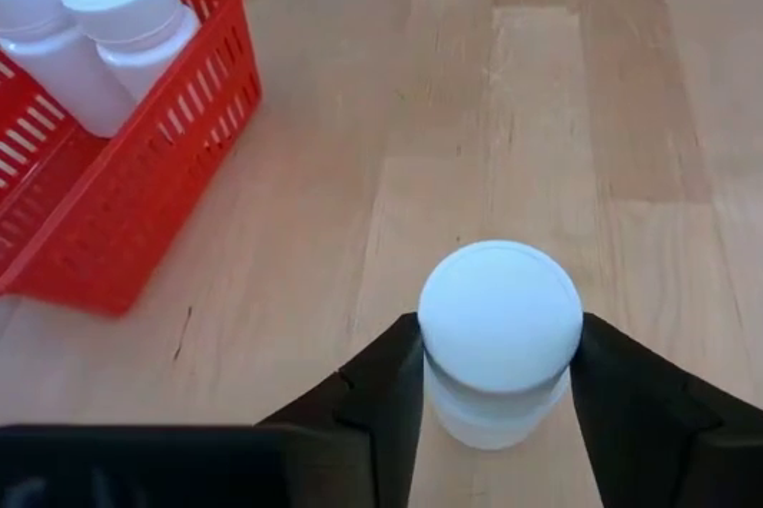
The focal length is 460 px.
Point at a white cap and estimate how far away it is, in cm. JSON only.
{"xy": [500, 302], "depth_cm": 10.6}
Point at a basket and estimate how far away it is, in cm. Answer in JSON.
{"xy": [86, 199], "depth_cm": 14.8}
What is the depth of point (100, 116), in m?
0.22
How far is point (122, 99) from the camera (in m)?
0.22
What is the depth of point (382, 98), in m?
0.23
